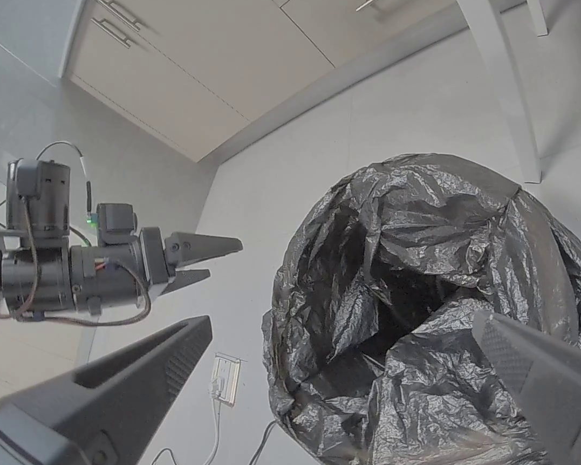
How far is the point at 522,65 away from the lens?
36.9 centimetres

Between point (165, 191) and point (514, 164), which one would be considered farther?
point (165, 191)

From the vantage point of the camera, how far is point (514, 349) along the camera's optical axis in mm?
63

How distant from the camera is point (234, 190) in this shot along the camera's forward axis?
3.515 feet

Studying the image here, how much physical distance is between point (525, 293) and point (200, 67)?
0.907 metres

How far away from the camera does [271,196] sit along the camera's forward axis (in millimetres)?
855

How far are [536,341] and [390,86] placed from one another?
0.747 meters

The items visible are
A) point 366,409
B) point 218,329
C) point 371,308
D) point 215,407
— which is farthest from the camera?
point 218,329

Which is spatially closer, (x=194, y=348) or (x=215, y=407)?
(x=194, y=348)

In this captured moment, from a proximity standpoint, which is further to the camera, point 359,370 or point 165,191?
point 165,191

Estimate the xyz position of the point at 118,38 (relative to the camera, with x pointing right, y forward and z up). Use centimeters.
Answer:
(-54.6, 65.9, 54.4)

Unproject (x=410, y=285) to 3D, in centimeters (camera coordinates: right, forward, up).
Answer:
(12.0, 26.9, -5.7)

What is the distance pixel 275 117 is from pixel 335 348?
87.6cm

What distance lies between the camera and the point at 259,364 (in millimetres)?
625

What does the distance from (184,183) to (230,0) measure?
78.2 cm

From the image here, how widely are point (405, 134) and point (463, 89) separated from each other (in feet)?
0.538

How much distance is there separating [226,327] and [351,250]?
1.963ft

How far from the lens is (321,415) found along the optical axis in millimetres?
173

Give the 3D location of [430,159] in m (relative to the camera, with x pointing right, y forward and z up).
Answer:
(0.104, 0.186, 0.052)

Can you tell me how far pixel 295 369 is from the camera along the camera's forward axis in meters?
0.222

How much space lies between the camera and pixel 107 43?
68.8 cm

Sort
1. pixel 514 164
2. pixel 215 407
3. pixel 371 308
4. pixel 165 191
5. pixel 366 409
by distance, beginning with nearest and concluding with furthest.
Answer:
pixel 366 409, pixel 371 308, pixel 514 164, pixel 215 407, pixel 165 191

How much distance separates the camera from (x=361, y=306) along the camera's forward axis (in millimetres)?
274
